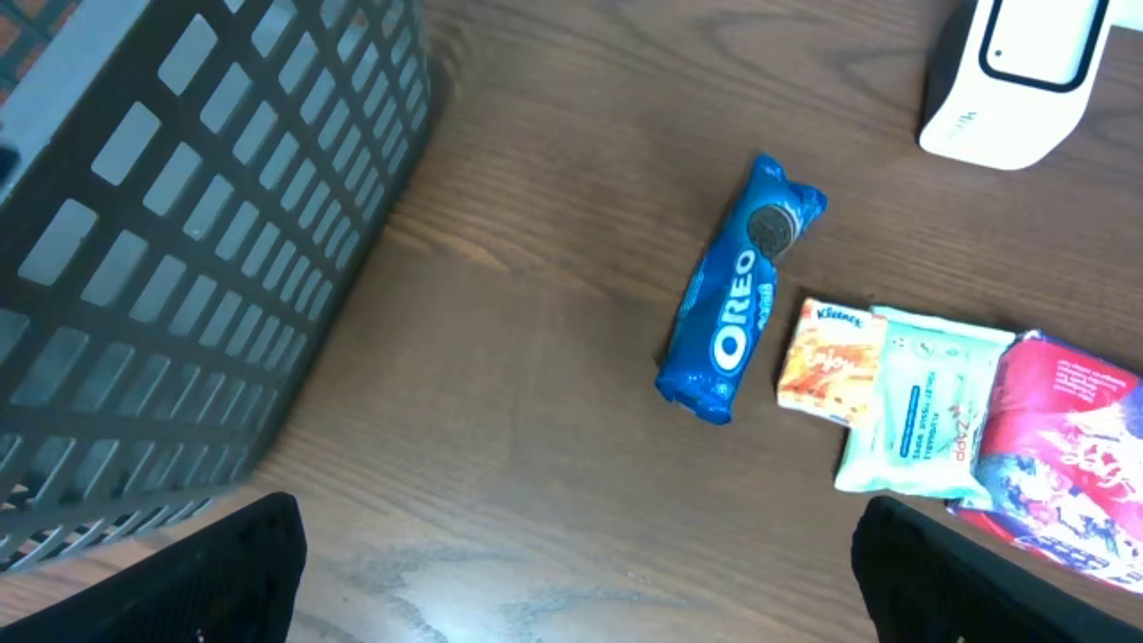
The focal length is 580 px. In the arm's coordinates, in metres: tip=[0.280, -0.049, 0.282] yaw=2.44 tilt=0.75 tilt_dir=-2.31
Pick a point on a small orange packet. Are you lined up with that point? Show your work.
Small orange packet: at (840, 333)
Where the gripper would land if lowered straight down: (557, 503)
Error right in the image: about 0.179 m
Error up in the image: about 0.106 m
Image right, in the arm's axes = (cos(yaw), sin(yaw)) = (cos(2.44), sin(2.44)) = (-0.764, 0.645)
Image up, in the arm's axes = (-sin(yaw), cos(yaw)) = (-0.645, -0.764)
Move = error right * image right + error up * image up = 0.179 * (-0.764, 0.645) + 0.106 * (-0.645, -0.764) = (-0.205, 0.034) m
Target = tip + move = (0.280, -0.049) + (-0.205, 0.034) = (0.075, -0.015) m
Length of the move = sqrt((-0.205)^2 + 0.034^2) = 0.208 m
Lined up (within 0.02 m)? 0.208 >= 0.02, so no
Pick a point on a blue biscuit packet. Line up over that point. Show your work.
Blue biscuit packet: at (724, 309)
Where the gripper would land if lowered straight down: (557, 503)
Error right in the image: about 0.107 m
Error up in the image: about 0.122 m
Image right, in the arm's axes = (cos(yaw), sin(yaw)) = (cos(2.44), sin(2.44)) = (-0.764, 0.645)
Image up, in the arm's axes = (-sin(yaw), cos(yaw)) = (-0.645, -0.764)
Move = error right * image right + error up * image up = 0.107 * (-0.764, 0.645) + 0.122 * (-0.645, -0.764) = (-0.160, -0.024) m
Target = tip + move = (0.280, -0.049) + (-0.160, -0.024) = (0.120, -0.073) m
Length of the move = sqrt((-0.160)^2 + (-0.024)^2) = 0.162 m
Lined up before the move (within 0.02 m)? 0.162 >= 0.02, so no
